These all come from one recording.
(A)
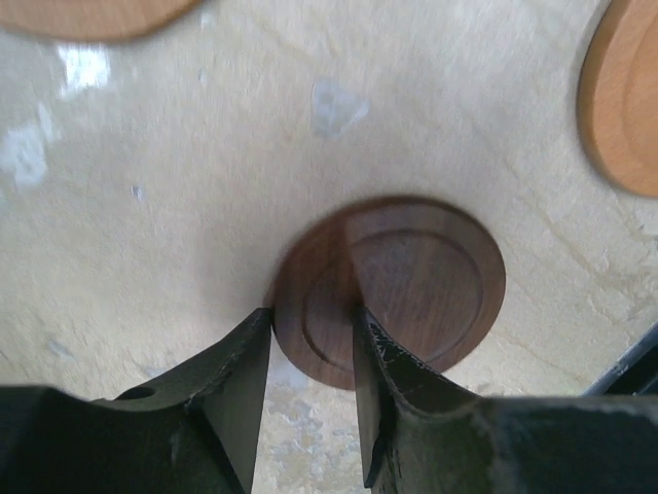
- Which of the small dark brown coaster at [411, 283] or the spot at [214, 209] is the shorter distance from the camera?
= spot at [214, 209]
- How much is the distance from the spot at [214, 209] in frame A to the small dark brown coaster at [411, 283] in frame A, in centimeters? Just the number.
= 8
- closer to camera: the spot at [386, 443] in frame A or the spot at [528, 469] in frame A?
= spot at [528, 469] in frame A
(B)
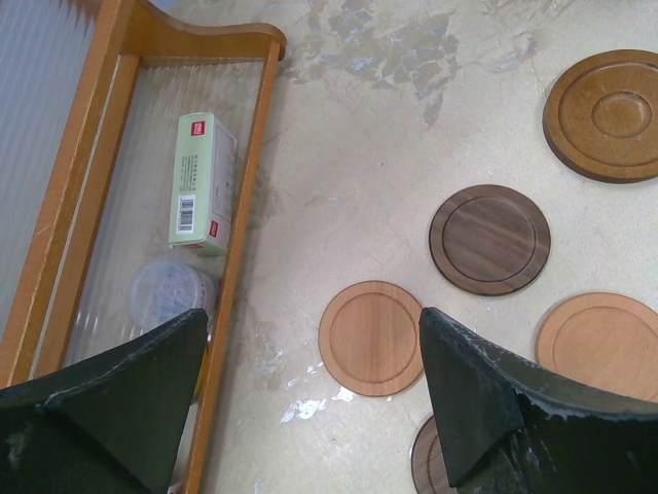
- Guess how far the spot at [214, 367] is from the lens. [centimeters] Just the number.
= 32
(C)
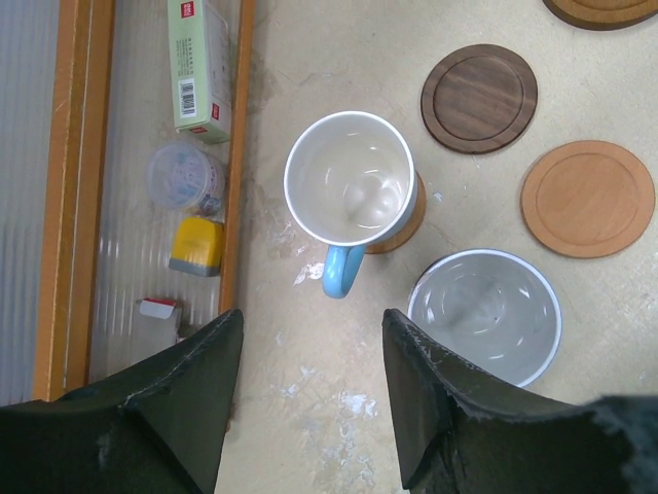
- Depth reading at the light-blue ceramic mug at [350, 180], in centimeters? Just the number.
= 34
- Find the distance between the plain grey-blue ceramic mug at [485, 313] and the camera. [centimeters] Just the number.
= 31
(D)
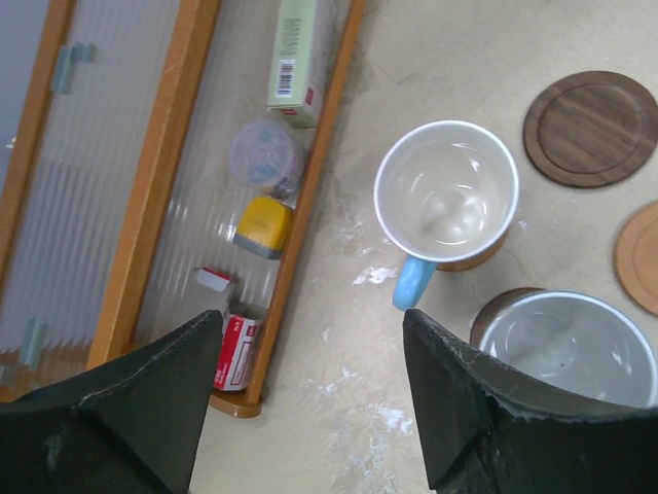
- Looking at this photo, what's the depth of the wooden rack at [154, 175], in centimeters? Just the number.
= 24
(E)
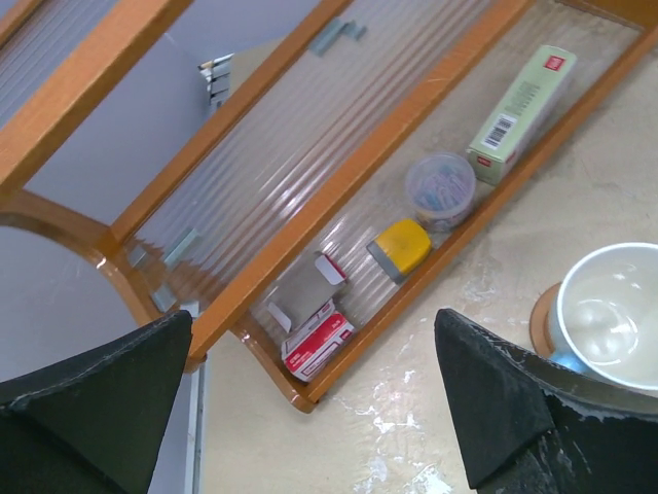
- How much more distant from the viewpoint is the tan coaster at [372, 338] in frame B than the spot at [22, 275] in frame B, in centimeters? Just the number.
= 10
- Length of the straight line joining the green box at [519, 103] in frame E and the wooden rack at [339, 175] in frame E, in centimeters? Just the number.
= 19
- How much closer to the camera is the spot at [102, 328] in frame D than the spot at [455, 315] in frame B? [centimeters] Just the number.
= 6
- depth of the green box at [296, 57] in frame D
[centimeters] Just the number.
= 33
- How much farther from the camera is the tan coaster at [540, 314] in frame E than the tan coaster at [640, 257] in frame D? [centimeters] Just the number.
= 5
